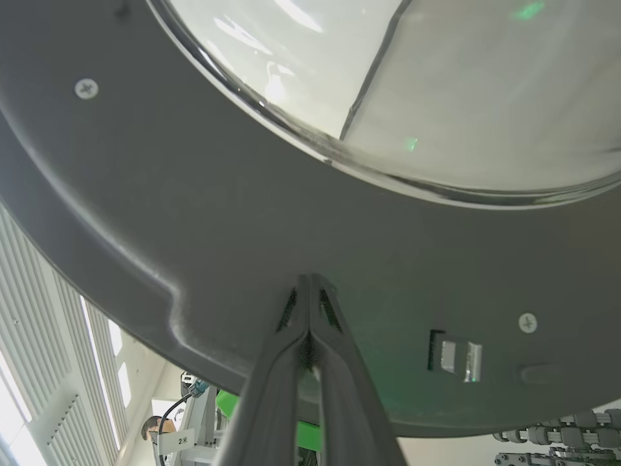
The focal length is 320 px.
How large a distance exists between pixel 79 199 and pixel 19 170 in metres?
0.019

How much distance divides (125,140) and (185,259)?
0.045 metres

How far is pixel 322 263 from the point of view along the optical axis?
10.7 cm

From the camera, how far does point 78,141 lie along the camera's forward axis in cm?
10.2

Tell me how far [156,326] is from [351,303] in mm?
64

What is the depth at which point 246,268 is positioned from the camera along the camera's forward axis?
0.336 feet

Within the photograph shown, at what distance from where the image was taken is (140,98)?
0.113 m

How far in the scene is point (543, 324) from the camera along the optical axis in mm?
113

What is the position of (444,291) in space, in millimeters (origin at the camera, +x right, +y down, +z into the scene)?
(47, 21, 111)

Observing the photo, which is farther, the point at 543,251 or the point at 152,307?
the point at 543,251

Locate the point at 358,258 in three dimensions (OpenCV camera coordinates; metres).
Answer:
(0.016, 0.009, 0.110)

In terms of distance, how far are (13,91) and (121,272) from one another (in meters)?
0.075

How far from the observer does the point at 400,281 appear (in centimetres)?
11.0

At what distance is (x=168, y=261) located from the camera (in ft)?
0.325

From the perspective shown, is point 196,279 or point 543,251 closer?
point 196,279

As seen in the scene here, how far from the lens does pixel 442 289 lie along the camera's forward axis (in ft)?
0.365

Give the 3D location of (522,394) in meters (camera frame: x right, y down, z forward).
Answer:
(0.074, 0.056, 0.106)

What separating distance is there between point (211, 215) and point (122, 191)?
1.14 inches

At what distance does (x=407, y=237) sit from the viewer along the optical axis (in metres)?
0.118

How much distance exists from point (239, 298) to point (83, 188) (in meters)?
0.061
